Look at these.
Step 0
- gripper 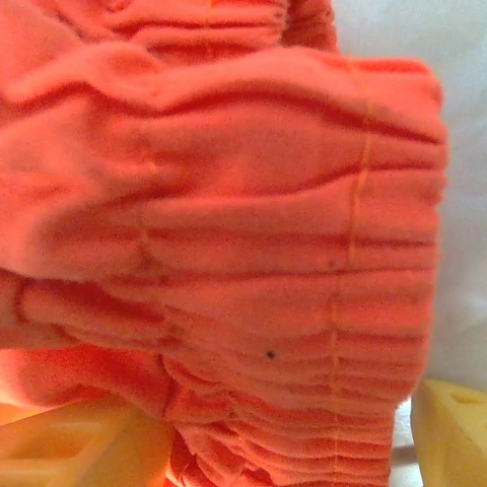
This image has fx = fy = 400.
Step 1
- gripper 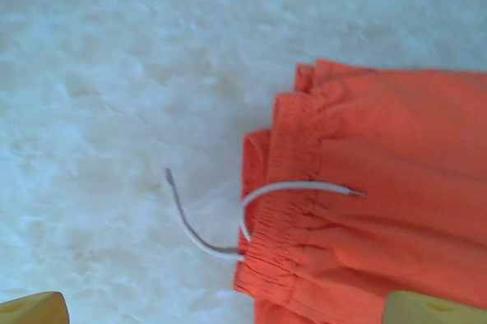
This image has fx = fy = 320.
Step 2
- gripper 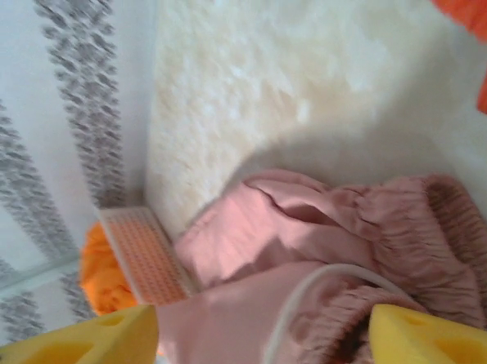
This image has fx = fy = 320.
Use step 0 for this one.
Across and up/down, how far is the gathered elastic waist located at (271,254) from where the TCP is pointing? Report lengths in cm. The planar move that aligns the end effector with the gathered elastic waist located at (271,254) is 0.3 cm to the left and 4.6 cm up.
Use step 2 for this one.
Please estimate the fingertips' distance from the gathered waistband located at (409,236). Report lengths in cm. The separation between the fingertips and the gathered waistband located at (409,236) measures 8.6 cm.
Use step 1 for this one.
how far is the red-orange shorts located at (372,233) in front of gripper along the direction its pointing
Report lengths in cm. Along the tool axis, the red-orange shorts located at (372,233) sits beyond the tool tip by 13.4 cm.
